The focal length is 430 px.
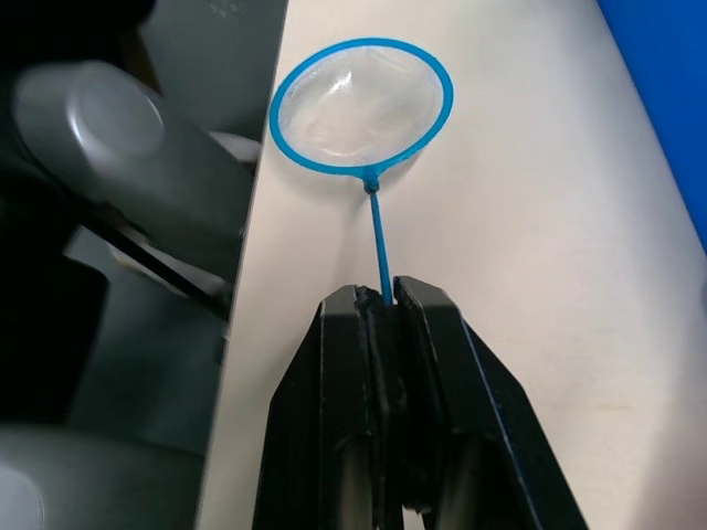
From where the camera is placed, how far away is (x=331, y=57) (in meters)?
0.18

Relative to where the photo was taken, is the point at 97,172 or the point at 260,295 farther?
the point at 97,172

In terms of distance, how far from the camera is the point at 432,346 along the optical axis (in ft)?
0.21

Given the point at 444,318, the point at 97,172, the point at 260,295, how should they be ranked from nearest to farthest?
1. the point at 444,318
2. the point at 260,295
3. the point at 97,172

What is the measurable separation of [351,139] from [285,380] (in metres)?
0.13

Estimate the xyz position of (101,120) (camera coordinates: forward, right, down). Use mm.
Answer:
(276, -163, -90)

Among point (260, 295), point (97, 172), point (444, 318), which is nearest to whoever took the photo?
point (444, 318)

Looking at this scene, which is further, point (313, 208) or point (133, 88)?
point (133, 88)

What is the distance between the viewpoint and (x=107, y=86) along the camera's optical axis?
0.28m

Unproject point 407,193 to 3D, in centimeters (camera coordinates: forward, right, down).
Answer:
(18.1, 2.2, -2.8)

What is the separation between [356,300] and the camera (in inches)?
3.11

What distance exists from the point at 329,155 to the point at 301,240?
0.115 feet

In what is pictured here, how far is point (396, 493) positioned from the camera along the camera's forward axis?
63 millimetres

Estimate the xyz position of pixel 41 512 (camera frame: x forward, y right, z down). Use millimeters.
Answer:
(195, -142, 114)

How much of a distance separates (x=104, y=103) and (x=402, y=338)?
0.958ft

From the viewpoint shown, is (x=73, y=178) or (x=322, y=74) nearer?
(x=322, y=74)

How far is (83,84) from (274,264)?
0.21m

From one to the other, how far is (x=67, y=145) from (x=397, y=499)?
30.1cm

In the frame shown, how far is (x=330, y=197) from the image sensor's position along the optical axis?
6.91 inches

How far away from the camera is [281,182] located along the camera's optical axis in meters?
0.18

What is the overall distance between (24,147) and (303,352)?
312mm

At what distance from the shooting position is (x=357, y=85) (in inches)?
7.15

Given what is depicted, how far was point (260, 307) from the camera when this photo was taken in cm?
15.6
